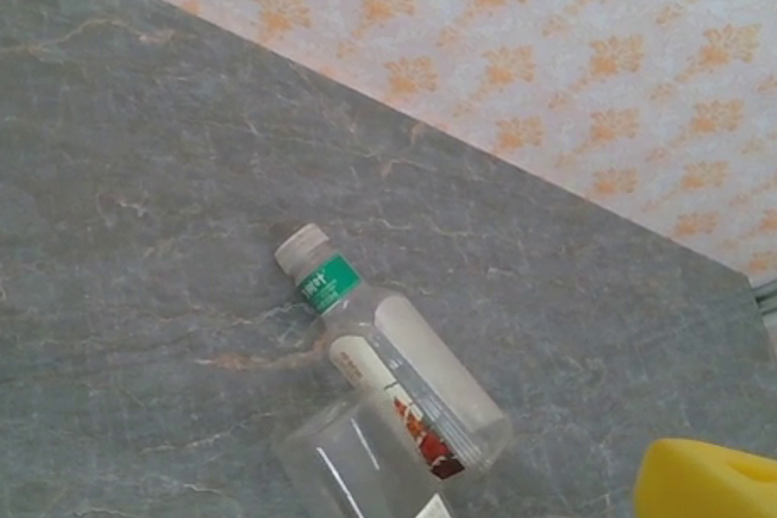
- With respect to the bottle at (385, 347), does a leftward slide of the gripper in the camera image move it toward it or away from it?
a: away from it b: toward it
- a
- Suppose the picture were reflected as in a mirror. Where would the gripper sit relative to the bottle at (385, 347), right or left?
a: left b: right
- b
